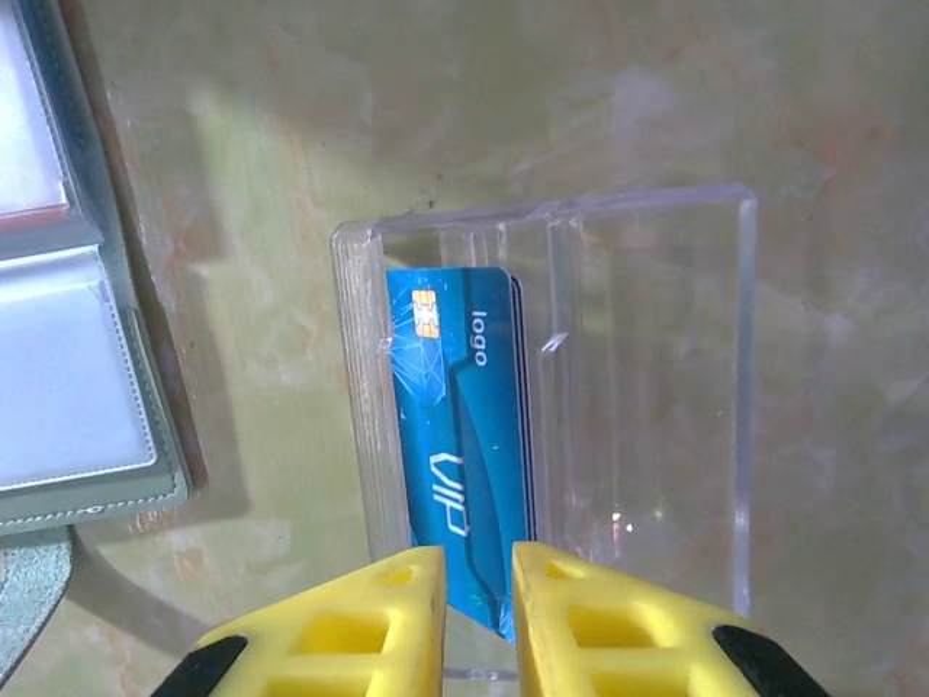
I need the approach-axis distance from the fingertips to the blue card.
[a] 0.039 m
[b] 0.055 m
[a]

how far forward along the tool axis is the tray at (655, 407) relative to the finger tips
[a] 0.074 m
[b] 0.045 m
[a]

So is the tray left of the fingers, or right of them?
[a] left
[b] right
[b]

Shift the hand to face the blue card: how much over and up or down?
left 0.005 m, then up 0.001 m

